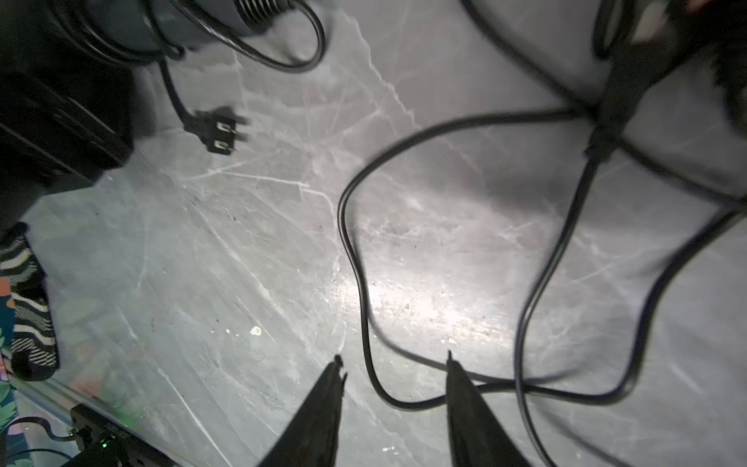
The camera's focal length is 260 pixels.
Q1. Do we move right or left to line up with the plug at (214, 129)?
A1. left

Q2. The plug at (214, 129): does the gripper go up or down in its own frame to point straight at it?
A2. up

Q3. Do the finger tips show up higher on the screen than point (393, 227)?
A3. no

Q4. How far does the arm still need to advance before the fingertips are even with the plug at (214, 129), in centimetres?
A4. 14.6

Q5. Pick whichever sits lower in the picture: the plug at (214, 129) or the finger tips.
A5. the finger tips

